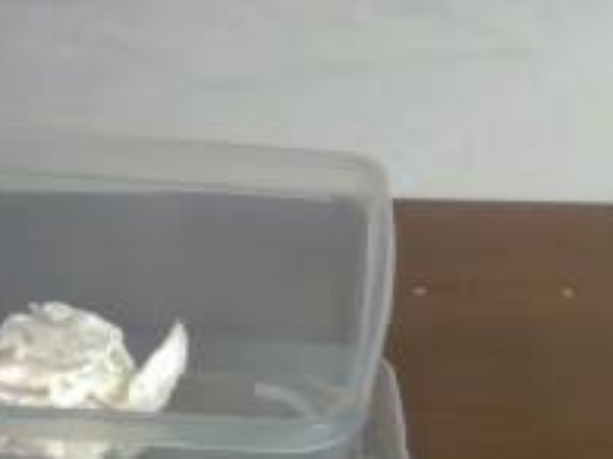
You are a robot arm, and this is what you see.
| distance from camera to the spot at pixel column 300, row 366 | 44.0 cm |
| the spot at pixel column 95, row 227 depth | 43.5 cm |
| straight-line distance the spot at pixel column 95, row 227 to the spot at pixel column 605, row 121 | 33.1 cm |
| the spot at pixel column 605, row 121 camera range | 61.7 cm |
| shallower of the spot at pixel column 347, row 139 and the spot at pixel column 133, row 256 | The spot at pixel column 133, row 256 |
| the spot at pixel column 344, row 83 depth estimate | 60.4 cm |
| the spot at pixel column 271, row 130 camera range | 61.4 cm |
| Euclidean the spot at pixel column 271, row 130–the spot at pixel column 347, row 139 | 4.5 cm |
